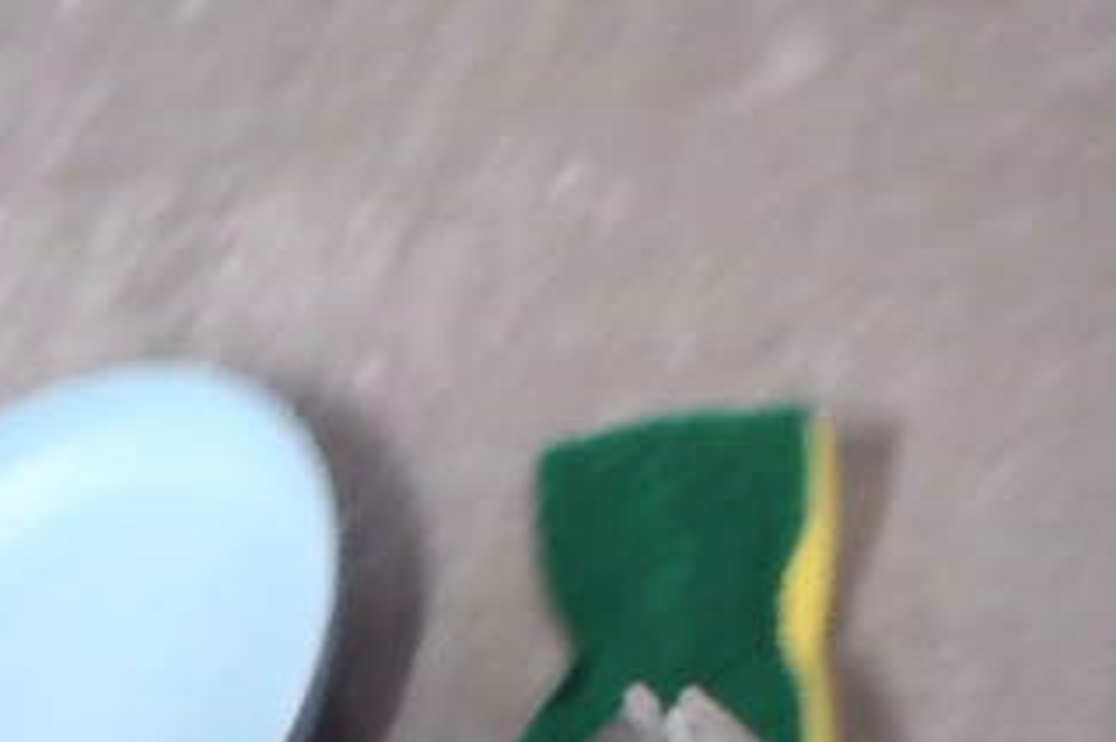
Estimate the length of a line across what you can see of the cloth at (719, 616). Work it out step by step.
Real size ≈ 6.1 cm
Endpoints: (554, 616), (834, 616)
Apparent size = 834 − 554 = 280 px
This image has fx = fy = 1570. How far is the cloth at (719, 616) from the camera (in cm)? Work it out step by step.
Depth = focal length × real size / apparent size = 1570 × 6.1 / 280 = 34.2 cm
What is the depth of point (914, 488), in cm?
35.7
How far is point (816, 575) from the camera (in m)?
0.34
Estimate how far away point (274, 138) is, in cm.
54.7
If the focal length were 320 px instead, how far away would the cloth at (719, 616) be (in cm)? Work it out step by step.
Depth = focal length × real size / apparent size = 320 × 6.1 / 280 = 7.0 cm
